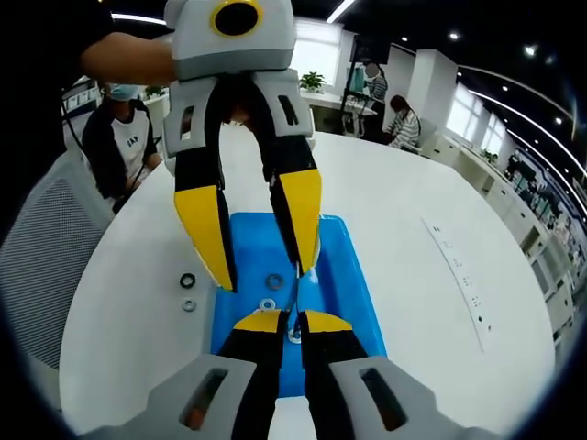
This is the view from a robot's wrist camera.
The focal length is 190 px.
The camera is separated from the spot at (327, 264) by 22.1 centimetres.
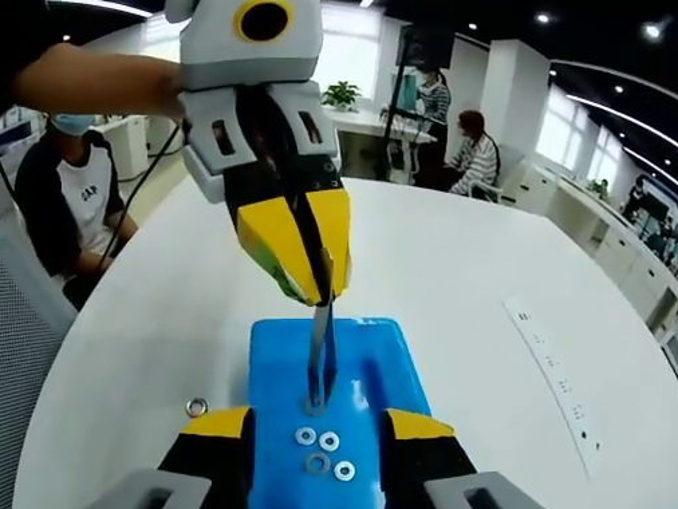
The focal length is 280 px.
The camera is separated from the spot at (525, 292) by 40.9 centimetres.
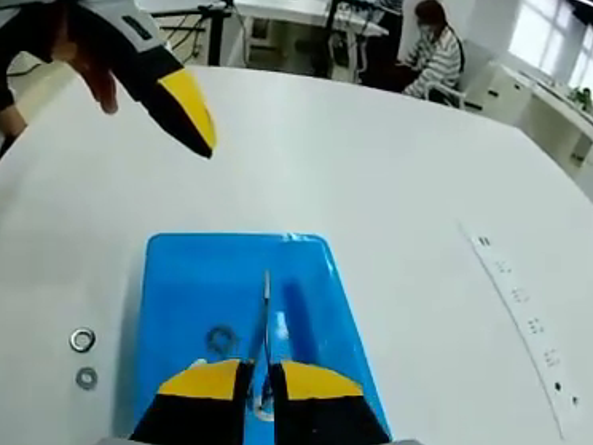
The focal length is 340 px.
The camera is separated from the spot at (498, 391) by 22.4 centimetres.
